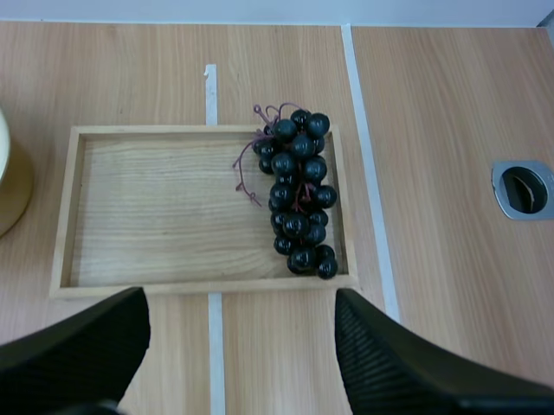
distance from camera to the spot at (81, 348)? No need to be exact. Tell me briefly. The spot at (81, 348) is at a depth of 8 cm.
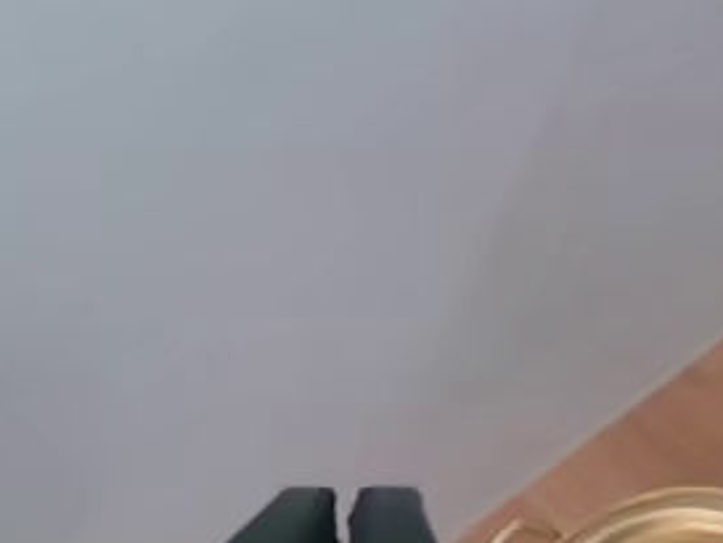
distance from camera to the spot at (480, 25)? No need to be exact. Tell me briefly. The spot at (480, 25) is at a depth of 50 cm.
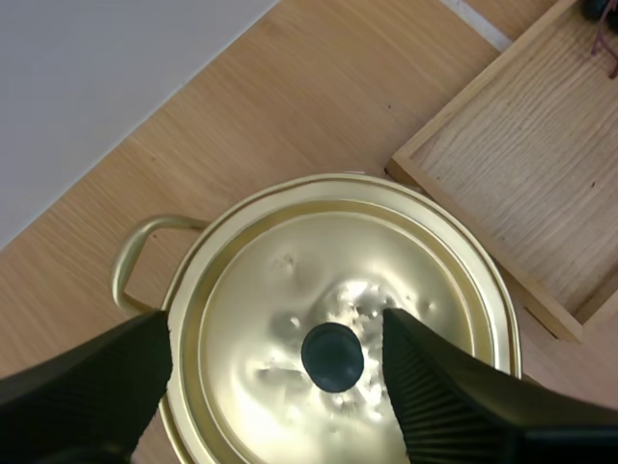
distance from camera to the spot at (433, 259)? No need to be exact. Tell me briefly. The spot at (433, 259) is at a depth of 18 cm.
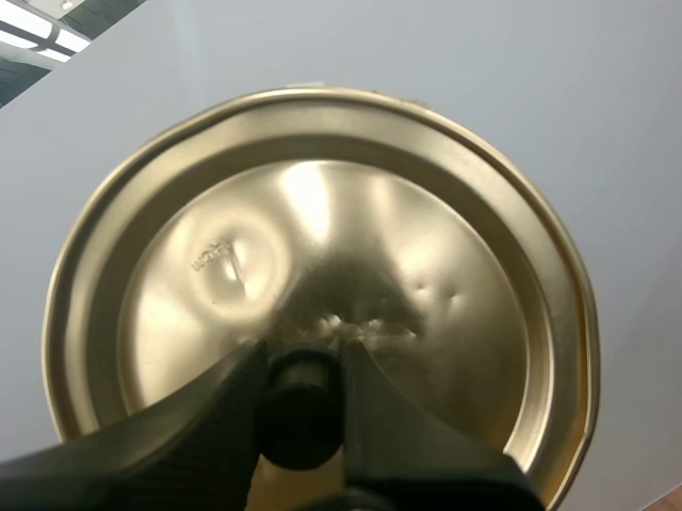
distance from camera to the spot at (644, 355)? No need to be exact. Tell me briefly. The spot at (644, 355) is at a depth of 47 cm.
